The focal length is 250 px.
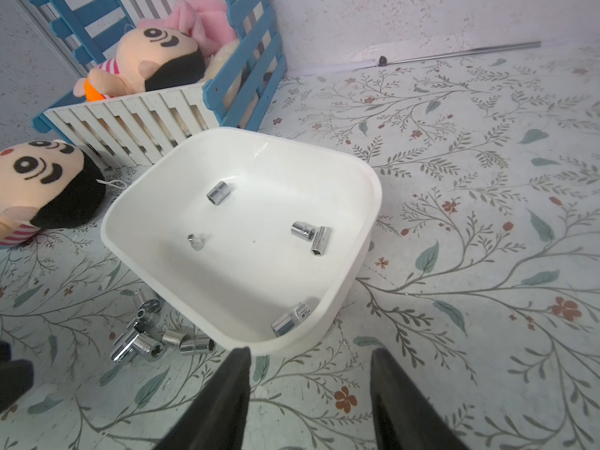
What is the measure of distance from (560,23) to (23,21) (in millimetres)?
1042

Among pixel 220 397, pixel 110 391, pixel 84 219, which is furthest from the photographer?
pixel 84 219

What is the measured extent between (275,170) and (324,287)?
0.138 m

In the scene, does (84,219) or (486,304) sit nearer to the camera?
(486,304)

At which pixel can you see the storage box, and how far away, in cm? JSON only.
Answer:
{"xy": [376, 195], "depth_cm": 18.2}

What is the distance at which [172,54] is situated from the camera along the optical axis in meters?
0.339

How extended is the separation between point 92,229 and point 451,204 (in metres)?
0.454

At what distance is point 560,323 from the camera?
0.168m

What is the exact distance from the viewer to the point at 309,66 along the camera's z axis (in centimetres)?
52.0

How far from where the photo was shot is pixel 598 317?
0.164 meters

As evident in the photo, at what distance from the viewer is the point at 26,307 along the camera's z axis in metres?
0.302

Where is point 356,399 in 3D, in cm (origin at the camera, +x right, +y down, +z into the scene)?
(3.9, 11.1, 17.4)

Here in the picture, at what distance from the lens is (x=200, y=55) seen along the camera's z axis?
1.240ft

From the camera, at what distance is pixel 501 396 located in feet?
0.510

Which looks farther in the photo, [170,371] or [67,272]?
[67,272]

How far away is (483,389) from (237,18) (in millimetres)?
467

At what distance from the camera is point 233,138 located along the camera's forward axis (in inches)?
11.65

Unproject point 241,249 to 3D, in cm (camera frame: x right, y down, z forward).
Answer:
(-6.2, 2.3, 27.0)
